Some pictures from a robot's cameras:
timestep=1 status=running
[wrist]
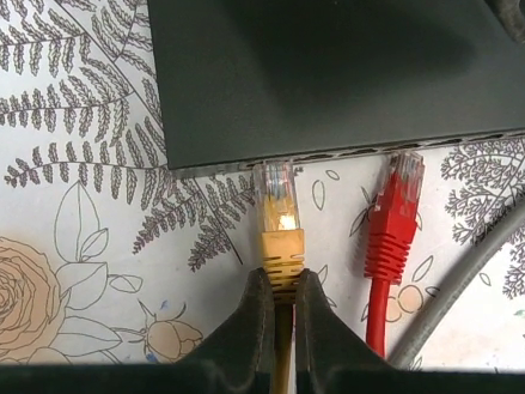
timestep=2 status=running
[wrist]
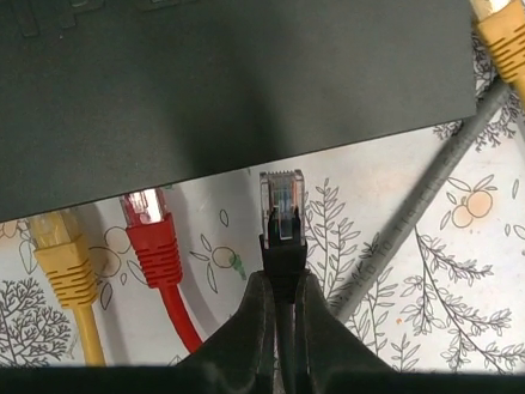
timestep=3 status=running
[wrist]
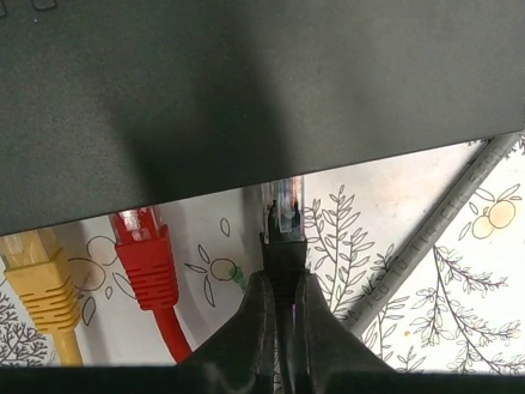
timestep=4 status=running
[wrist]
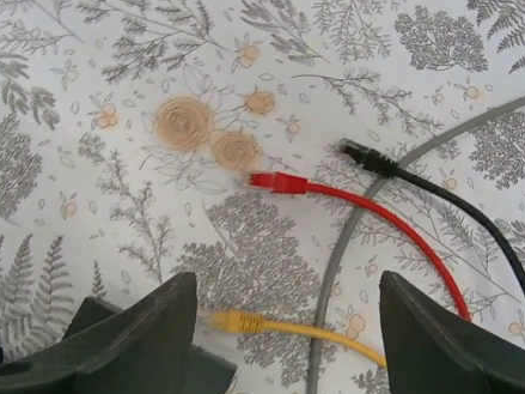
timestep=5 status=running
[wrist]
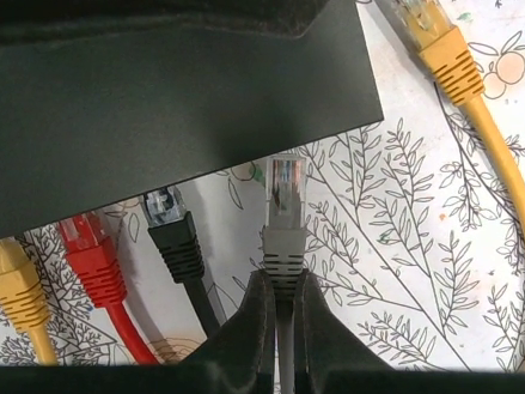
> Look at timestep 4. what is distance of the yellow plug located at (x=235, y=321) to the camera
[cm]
28.5 cm
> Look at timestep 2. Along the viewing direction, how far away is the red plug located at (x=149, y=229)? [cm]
14.5 cm
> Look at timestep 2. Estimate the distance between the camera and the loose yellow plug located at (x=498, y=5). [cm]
13.4 cm
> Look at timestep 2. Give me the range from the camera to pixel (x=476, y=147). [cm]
16.0 cm
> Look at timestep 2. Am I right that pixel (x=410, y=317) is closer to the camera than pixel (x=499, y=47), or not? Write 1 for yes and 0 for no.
0
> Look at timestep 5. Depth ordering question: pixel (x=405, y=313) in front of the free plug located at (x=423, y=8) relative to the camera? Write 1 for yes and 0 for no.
0
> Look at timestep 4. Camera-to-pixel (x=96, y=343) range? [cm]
8.9 cm
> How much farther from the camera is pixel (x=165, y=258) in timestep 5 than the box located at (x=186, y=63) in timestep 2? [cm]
3.1 cm
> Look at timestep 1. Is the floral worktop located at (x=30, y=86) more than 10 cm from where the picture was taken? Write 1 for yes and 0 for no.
1
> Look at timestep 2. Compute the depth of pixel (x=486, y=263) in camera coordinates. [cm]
17.2 cm
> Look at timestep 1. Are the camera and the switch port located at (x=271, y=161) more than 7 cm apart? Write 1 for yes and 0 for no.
1
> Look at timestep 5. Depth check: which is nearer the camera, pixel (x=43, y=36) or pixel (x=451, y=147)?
pixel (x=43, y=36)
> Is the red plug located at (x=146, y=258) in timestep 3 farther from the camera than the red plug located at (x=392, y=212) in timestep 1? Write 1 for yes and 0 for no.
0
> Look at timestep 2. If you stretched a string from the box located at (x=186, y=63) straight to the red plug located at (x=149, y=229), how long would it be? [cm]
5.1 cm
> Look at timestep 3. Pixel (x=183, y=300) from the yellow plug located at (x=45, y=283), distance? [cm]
4.3 cm
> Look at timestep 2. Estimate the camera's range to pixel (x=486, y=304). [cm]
17.6 cm
